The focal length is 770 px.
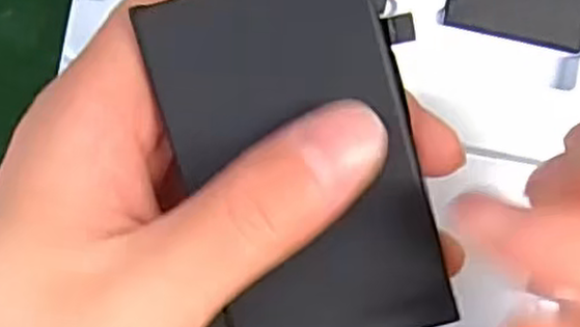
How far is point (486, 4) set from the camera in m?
0.260

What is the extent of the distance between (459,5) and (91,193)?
0.156 meters

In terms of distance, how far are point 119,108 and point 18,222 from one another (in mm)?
29

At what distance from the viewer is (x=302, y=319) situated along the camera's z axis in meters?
0.166

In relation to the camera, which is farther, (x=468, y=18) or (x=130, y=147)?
(x=468, y=18)

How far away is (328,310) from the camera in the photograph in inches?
6.54

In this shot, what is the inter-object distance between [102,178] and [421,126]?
0.066 meters

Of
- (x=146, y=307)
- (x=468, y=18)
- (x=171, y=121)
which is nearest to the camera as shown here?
(x=146, y=307)

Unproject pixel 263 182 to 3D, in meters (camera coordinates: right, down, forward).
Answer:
(-0.005, 0.003, 0.144)

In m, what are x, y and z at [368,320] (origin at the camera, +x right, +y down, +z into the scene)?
(0.017, 0.034, 0.166)

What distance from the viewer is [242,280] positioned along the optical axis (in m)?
0.146

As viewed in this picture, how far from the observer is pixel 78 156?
0.489ft

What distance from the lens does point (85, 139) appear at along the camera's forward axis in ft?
0.492

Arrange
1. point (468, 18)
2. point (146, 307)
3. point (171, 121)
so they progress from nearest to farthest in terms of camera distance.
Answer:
point (146, 307)
point (171, 121)
point (468, 18)

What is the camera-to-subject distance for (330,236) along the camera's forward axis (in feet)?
0.541

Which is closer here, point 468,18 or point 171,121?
point 171,121

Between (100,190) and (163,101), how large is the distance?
2.3 cm

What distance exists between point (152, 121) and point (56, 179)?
0.023 metres

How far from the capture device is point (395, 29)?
0.154 metres

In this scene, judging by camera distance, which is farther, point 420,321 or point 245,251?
point 420,321

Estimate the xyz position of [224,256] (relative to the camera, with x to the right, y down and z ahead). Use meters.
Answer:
(-0.012, 0.017, 0.143)

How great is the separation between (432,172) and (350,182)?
0.074 feet

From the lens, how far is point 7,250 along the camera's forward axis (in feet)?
0.488
